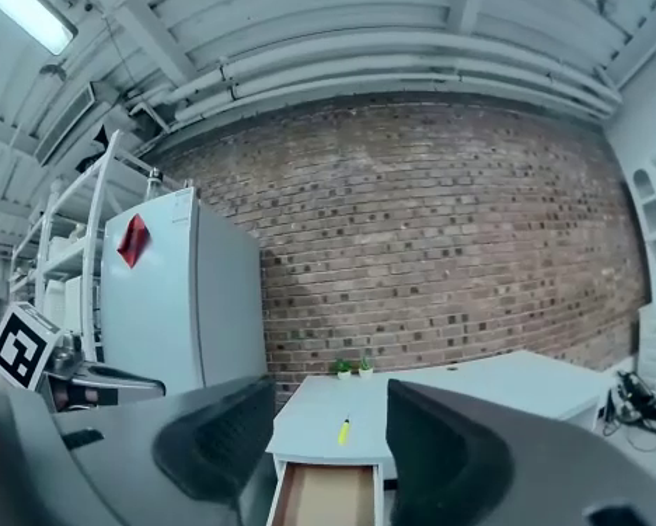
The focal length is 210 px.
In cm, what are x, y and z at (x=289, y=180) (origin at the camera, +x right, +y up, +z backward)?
(-22.7, 49.4, -121.6)

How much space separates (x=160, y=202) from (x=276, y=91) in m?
1.07

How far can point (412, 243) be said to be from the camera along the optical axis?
1.06 m

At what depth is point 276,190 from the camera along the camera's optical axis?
1.22 metres

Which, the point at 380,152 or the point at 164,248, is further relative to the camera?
the point at 380,152

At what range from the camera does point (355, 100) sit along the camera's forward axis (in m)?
1.27

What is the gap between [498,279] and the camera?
0.96 m

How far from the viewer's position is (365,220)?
1.11m

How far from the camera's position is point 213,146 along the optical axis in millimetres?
1368

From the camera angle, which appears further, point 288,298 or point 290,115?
point 290,115

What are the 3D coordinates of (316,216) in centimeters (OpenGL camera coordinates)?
(-6.5, 25.4, -115.2)

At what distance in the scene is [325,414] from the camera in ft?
2.00

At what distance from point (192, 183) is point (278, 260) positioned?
919 mm

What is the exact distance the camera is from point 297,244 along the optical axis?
3.736 ft

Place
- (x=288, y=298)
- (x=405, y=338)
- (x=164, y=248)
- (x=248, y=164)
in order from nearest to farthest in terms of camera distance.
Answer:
(x=164, y=248) → (x=405, y=338) → (x=288, y=298) → (x=248, y=164)

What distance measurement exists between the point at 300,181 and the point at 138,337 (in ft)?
3.56

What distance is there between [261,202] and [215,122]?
35.83 inches

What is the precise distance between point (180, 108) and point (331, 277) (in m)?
1.62

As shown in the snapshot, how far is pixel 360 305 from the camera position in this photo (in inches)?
40.95

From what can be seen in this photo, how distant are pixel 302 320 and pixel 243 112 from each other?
1.55 metres

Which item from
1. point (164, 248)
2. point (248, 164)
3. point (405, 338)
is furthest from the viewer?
point (248, 164)

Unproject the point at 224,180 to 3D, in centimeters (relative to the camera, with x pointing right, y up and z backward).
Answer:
(-67.9, 55.8, -129.0)
